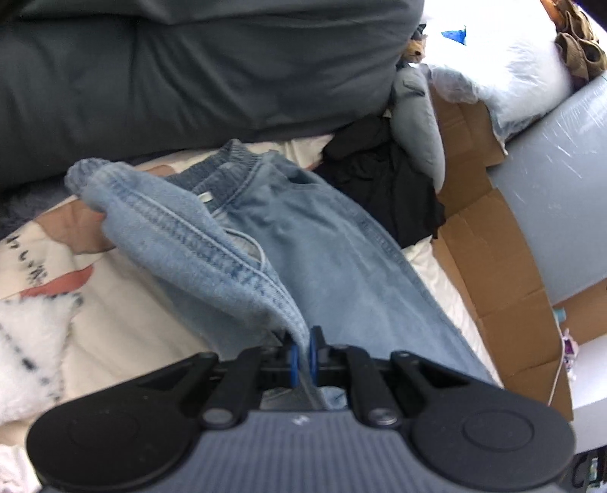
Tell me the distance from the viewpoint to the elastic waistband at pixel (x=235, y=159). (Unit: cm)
The depth is 35.6 cm.
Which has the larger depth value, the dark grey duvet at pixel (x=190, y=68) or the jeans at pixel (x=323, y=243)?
The jeans is deeper.
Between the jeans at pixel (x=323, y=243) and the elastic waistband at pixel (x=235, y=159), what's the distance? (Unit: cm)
Approximately 16.8 cm.
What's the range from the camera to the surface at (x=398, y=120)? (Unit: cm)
44.7 cm, roughly.
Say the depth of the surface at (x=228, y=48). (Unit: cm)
I'd estimate 24.9 cm.
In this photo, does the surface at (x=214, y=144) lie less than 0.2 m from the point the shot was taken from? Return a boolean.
False
